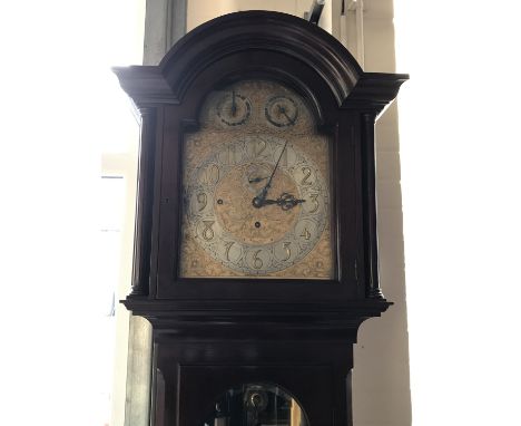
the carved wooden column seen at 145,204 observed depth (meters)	1.78
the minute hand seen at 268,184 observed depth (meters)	1.82
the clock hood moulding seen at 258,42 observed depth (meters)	1.82
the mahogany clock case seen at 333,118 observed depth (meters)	1.82
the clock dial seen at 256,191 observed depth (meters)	1.81
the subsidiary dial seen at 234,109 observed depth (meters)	1.83
